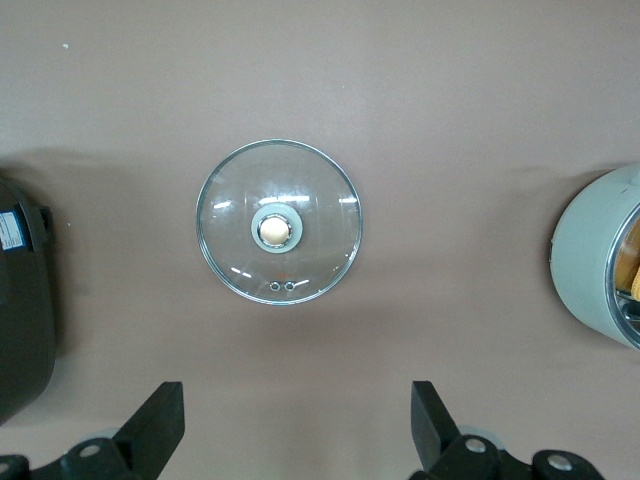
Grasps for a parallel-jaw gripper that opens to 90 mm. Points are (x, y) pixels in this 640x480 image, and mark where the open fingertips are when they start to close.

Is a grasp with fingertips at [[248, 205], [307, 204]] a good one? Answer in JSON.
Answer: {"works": false, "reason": "slips"}

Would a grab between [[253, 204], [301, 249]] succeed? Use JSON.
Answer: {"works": true}

